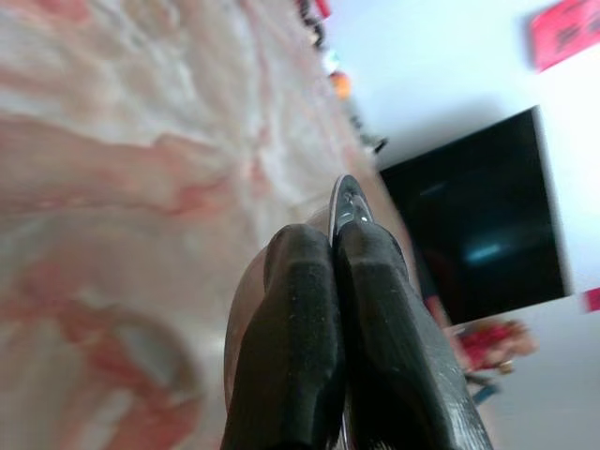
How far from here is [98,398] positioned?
135mm

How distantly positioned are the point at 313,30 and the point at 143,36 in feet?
2.084

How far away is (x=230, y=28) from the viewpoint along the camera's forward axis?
0.394 m

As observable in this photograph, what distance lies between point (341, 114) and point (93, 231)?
66.9cm

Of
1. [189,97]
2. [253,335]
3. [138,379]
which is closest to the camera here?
[253,335]

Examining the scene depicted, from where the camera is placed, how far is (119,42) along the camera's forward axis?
220mm

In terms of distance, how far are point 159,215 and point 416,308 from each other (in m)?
0.165

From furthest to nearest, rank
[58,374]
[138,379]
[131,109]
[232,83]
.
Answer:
[232,83]
[131,109]
[138,379]
[58,374]

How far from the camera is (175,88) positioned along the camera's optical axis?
25.6 centimetres

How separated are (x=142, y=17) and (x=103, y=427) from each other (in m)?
0.244

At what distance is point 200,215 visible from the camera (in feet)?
0.755

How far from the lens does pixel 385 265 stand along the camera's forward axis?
72 millimetres

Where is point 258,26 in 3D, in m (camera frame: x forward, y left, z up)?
(0.488, 0.059, 0.260)

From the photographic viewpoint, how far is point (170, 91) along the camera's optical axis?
0.819ft

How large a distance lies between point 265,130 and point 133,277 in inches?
9.80

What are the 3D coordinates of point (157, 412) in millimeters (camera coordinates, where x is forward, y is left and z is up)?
(154, 59, -74)

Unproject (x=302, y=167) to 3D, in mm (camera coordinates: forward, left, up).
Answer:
(442, 2, 71)

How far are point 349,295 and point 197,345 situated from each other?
14.0 cm

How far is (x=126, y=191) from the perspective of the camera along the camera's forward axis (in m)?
0.183

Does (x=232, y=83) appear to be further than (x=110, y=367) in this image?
Yes

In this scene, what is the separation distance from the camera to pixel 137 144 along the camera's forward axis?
7.98 inches

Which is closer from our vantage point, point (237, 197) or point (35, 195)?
point (35, 195)

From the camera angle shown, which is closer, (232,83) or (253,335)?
(253,335)
